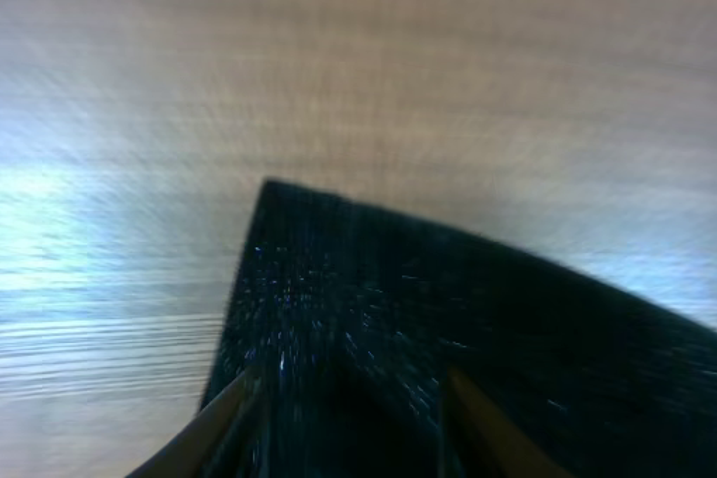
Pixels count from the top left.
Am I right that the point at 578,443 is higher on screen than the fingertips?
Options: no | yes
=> no
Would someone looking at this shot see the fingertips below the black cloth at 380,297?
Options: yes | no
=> yes
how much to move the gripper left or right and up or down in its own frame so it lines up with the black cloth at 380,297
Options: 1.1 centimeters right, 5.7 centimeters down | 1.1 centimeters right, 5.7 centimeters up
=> 1.1 centimeters right, 5.7 centimeters down
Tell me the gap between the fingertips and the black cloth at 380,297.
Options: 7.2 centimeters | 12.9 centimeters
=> 12.9 centimeters
